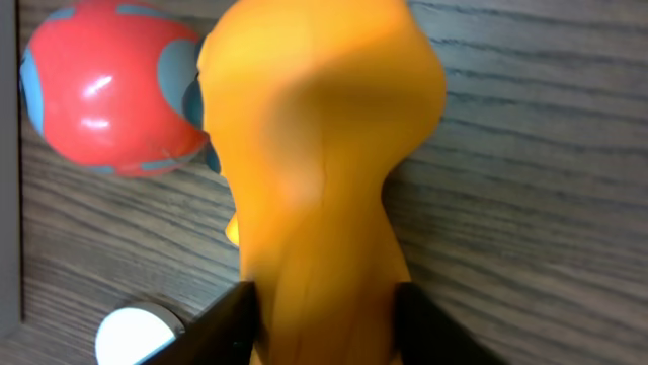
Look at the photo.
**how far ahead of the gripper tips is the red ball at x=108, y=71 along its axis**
2.2 cm

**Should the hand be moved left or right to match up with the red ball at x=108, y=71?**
left

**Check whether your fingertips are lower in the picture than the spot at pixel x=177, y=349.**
no

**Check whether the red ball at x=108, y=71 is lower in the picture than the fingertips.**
no

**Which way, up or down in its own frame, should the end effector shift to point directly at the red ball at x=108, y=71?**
up

